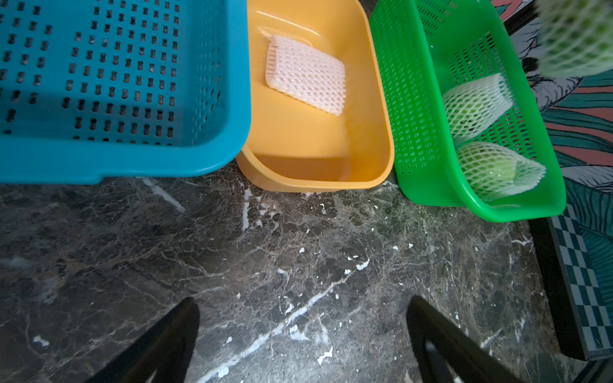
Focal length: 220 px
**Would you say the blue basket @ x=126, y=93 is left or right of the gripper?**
left

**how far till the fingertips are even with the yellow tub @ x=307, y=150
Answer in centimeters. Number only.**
18.1

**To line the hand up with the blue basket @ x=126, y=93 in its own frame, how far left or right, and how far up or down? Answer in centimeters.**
15.5 to the left / 7.0 up

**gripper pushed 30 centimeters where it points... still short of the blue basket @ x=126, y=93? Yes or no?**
no

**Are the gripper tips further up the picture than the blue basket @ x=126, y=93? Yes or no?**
no

